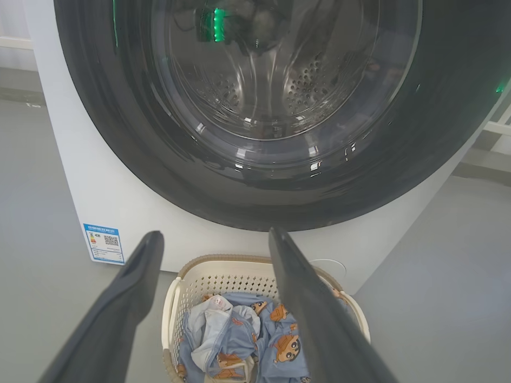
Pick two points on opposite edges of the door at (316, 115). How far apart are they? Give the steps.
True size ≈ 44.0 cm
Endpoints: (90, 115), (485, 115)
Apparent size = 485 − 90 = 395 px
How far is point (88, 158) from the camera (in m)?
0.393
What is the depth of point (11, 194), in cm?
70.8
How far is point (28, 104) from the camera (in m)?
1.122
